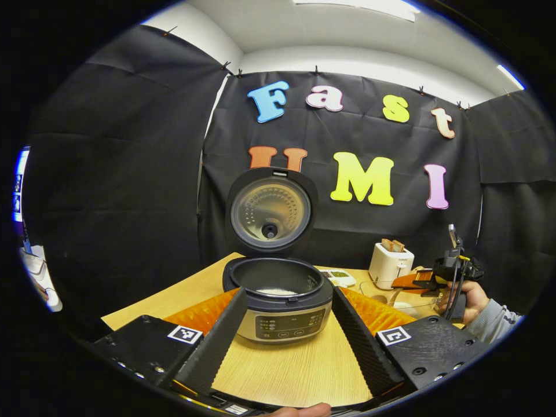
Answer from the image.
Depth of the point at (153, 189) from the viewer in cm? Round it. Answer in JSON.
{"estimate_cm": 68}
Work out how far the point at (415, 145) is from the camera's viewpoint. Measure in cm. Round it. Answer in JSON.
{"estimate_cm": 74}
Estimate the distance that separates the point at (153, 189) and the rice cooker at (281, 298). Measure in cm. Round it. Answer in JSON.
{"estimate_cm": 75}
